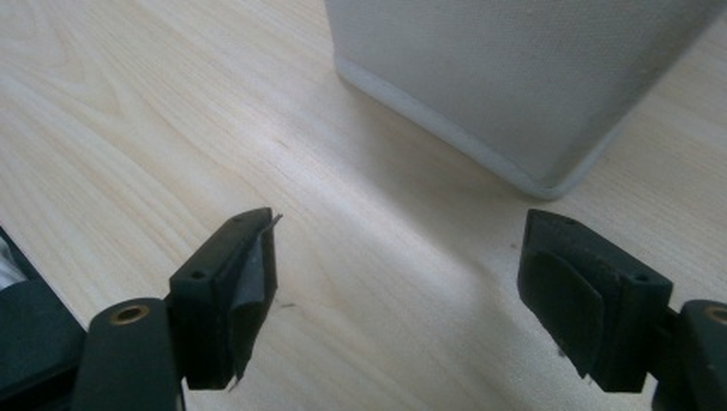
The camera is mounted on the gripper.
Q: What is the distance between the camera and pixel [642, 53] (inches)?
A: Its depth is about 2.8 inches.
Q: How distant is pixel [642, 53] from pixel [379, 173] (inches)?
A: My estimate is 3.4 inches.
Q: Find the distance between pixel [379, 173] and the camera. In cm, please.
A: Roughly 14.1 centimetres.
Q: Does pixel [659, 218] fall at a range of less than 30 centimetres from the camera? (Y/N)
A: Y
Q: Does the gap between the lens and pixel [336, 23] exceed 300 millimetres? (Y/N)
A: N
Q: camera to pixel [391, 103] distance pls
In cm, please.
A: The depth is 14.6 centimetres.
